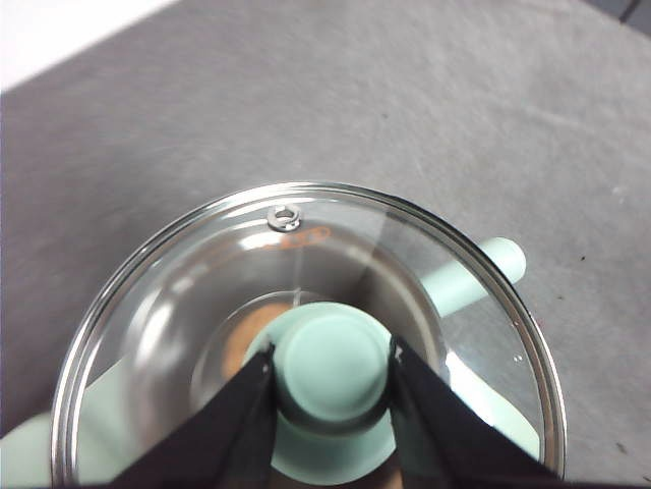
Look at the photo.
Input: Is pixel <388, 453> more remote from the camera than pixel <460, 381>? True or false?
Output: false
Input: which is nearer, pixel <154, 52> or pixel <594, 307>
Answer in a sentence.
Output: I'd say pixel <594, 307>.
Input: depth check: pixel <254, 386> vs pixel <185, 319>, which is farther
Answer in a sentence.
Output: That would be pixel <185, 319>.
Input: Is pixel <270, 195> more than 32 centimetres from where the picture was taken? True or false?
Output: false
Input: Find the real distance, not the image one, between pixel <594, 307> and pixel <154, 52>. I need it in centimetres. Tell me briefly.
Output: Close to 50.6 centimetres.
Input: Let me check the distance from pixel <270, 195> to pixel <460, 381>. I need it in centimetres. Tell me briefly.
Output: approx 13.2 centimetres
